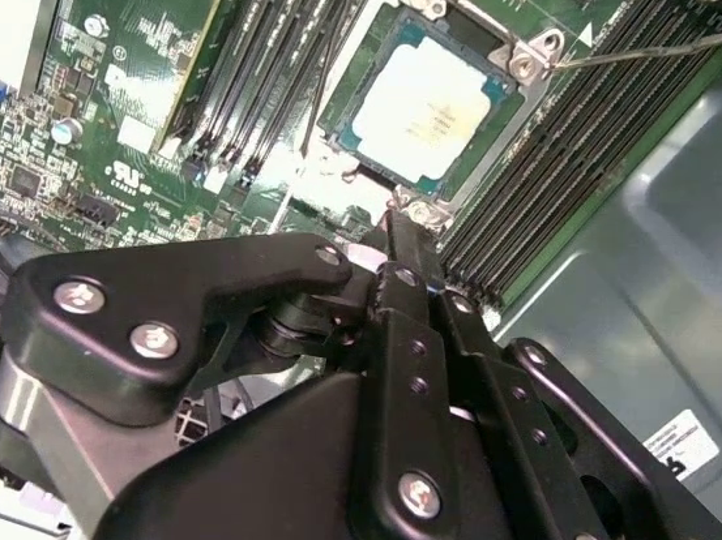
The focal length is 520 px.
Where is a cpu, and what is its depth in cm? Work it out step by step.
Position in the image: (422, 105)
Edges: (387, 165), (457, 57)
Apparent span = sqrt((457 - 387)^2 + (165 - 57)^2) = 129 px
Real span ≈ 4.9 cm
Distance from the camera = focal length * real span / apparent span = 520 * 4.9 / 129 = 19.8 cm
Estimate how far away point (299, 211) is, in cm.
23.1
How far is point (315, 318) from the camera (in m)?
0.109
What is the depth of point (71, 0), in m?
0.189
